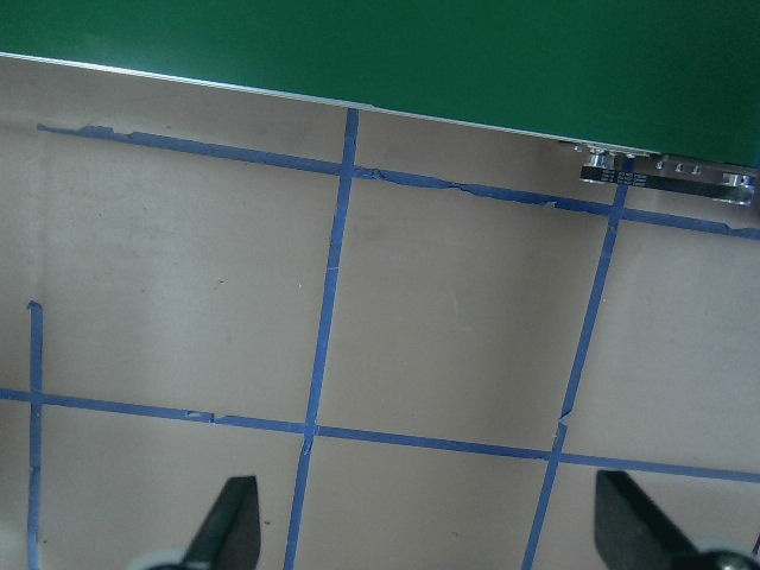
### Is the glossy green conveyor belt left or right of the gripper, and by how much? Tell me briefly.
It's 6.7 in right.

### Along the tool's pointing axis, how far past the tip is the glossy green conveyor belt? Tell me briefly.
Roughly 9.5 in ahead of the tips.

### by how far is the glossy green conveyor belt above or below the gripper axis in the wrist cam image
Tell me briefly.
Looks like 7.3 in up.

